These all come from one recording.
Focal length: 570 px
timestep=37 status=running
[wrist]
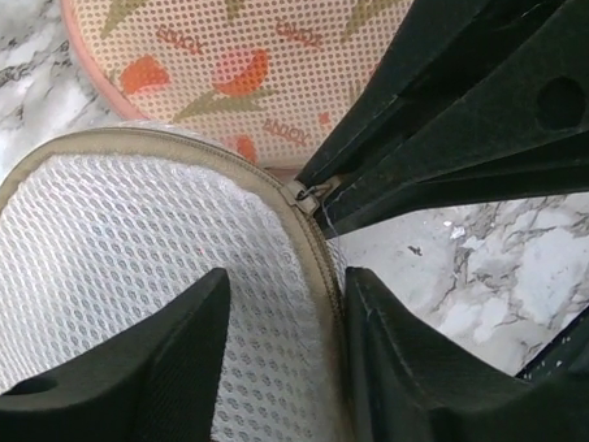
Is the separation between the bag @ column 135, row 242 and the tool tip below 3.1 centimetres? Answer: nope
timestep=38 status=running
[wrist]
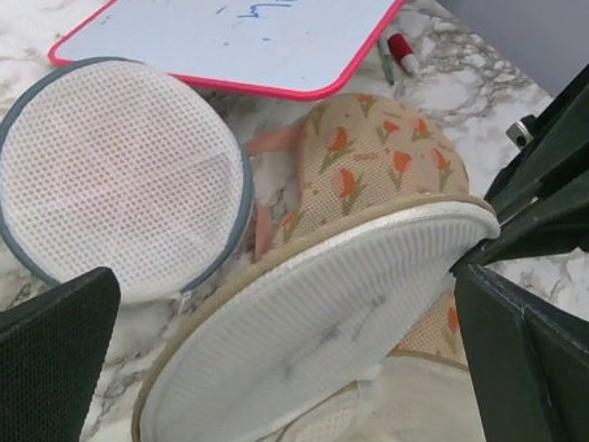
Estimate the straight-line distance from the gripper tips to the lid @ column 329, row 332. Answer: 8.5 centimetres
